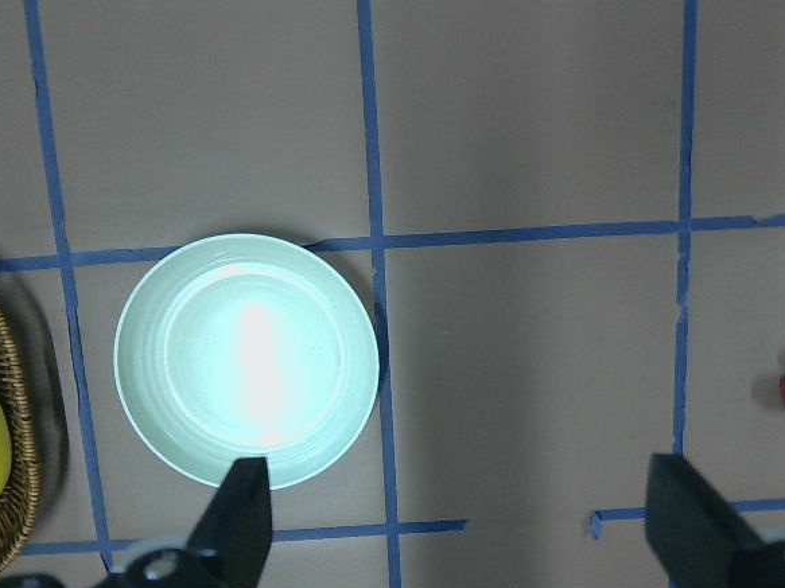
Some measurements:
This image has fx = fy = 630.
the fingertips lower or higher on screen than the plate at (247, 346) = lower
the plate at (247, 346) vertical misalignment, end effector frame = 4.9 cm down
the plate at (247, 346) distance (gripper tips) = 35.8 cm
